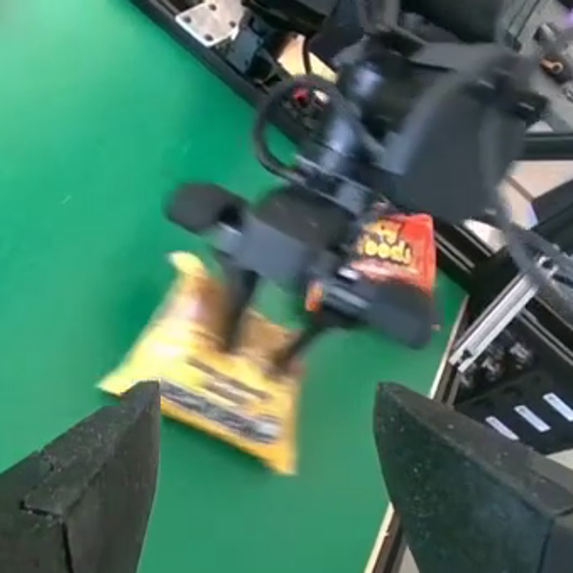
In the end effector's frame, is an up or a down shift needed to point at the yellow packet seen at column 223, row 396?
Move down.
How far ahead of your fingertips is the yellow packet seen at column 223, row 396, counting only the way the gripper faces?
Approximately 25.1 centimetres.
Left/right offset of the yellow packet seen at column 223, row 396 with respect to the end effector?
It's 0.8 centimetres to the left.
